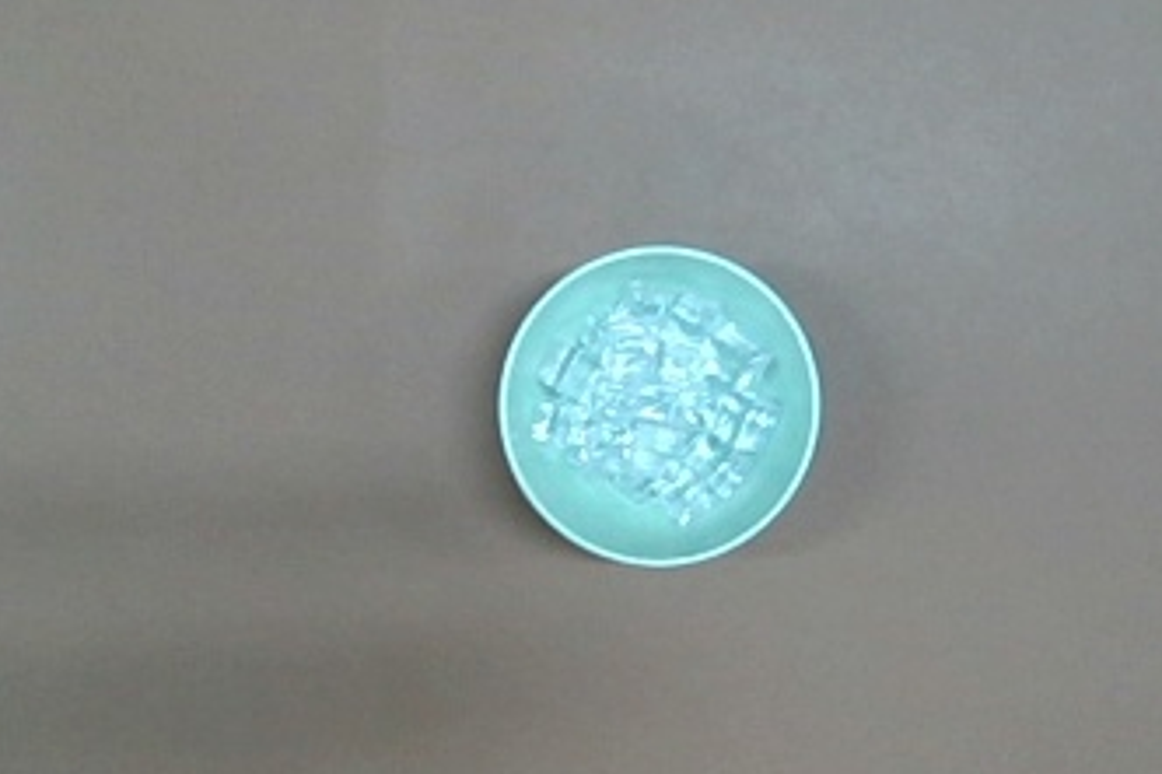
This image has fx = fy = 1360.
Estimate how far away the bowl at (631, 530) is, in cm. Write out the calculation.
True span ≈ 13.7 cm
Opposite edges: (498, 406), (820, 406)
Apparent span = 820 - 498 = 322 px
Distance = focal length · true span / apparent span = 1360 · 13.7 / 322 = 57.9 cm
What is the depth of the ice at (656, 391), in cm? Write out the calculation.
True span ≈ 9.8 cm
Opposite edges: (567, 340), (761, 451)
Apparent span = √((761 - 567)² + (451 - 340)²) = 224 px
Distance = focal length · true span / apparent span = 1360 · 9.8 / 224 = 59.5 cm
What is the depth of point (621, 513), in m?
0.599
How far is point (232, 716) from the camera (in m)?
0.626
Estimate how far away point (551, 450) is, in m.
0.594
